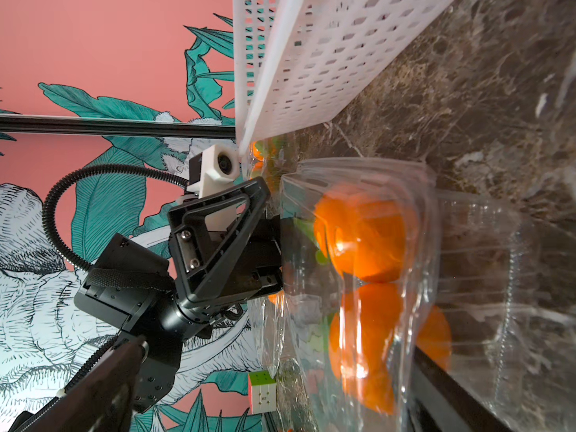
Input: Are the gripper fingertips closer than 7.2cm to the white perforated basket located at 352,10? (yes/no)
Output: No
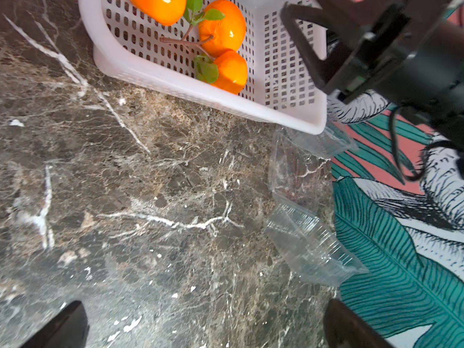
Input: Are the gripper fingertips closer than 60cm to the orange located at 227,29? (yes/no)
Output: Yes
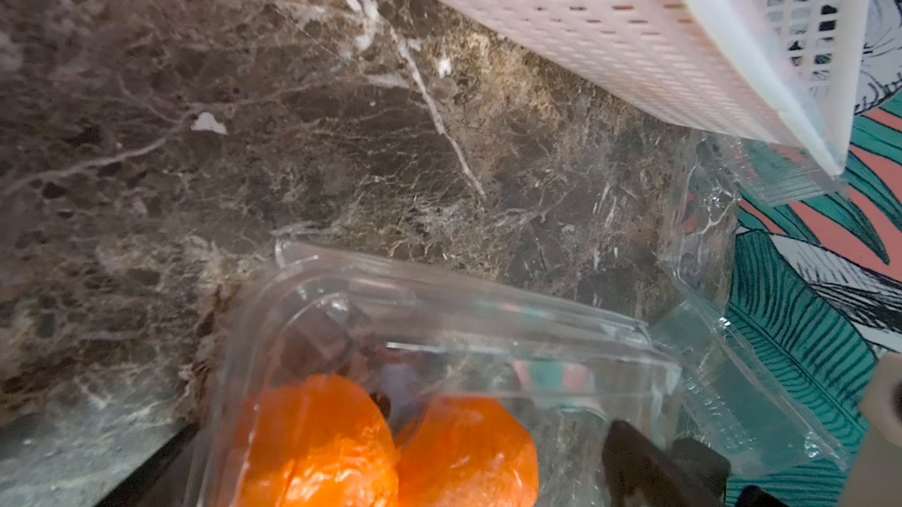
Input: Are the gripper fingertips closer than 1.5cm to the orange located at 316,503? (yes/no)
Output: No
